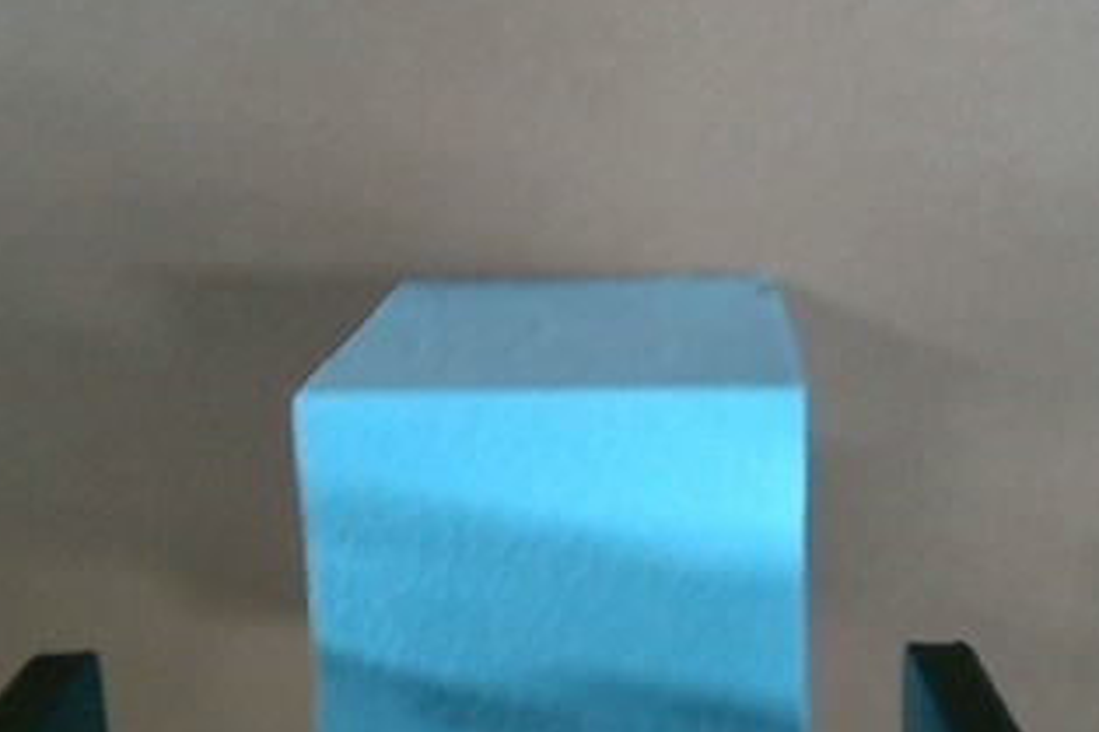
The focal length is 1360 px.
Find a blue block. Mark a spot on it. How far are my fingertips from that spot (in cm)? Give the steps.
Where the fingertips would meet: pixel (507, 677), depth ≈ 16.4 cm
Blue block: pixel (554, 474), depth ≈ 15.1 cm
Forward = object depth − fingertip depth = 15.1 − 16.4 = -1.3 cm
Right of the fingertips ≈ 0.6 cm
Down from the fingertips ≈ -2.7 cm
Total distance = √(forward² + right² + down²) = √((-1.3)² + 0.6² + (-2.7)²) = 3.1 cm
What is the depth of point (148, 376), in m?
0.216
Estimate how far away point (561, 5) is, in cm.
20.4
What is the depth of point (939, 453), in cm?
21.2
